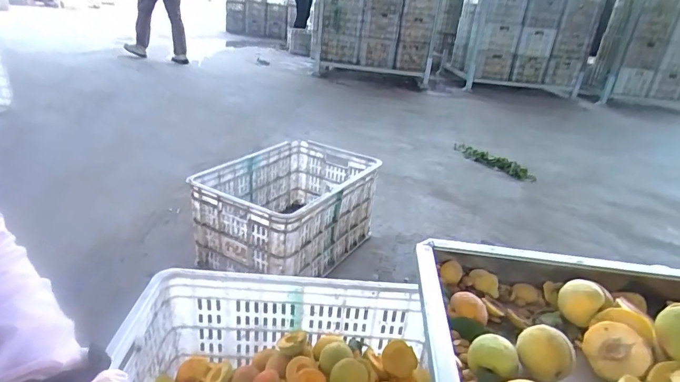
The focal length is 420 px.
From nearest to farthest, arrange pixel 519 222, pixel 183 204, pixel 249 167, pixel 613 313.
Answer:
pixel 613 313
pixel 249 167
pixel 183 204
pixel 519 222

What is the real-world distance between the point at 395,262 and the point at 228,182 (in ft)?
1.992

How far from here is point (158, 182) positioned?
1.893 meters

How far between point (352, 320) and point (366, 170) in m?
0.688

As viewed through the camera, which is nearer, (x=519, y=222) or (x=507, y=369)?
(x=507, y=369)

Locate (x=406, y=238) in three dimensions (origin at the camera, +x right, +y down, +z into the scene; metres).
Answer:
(0.242, 0.171, 1.516)

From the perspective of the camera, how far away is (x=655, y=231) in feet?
6.054

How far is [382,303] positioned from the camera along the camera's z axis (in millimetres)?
801

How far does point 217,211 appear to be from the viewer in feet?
3.778

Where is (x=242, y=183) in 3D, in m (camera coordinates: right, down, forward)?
(-0.316, -0.025, 1.350)

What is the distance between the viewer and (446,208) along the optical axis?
6.209 ft

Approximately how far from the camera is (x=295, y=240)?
3.458 ft

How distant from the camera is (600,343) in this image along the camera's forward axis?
46.0 centimetres

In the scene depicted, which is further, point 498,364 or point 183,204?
point 183,204

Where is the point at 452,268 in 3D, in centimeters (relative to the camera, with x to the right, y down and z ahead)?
(15.5, 10.7, 57.7)

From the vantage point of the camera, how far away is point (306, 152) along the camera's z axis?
61.88 inches

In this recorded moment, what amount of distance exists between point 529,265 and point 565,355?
0.169 m

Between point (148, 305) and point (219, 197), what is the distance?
41.2 centimetres

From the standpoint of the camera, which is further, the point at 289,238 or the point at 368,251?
the point at 368,251

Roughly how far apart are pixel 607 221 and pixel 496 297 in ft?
5.514

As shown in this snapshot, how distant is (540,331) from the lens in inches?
17.33

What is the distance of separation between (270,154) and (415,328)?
2.788ft

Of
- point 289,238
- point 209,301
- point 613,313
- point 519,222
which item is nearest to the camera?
point 613,313
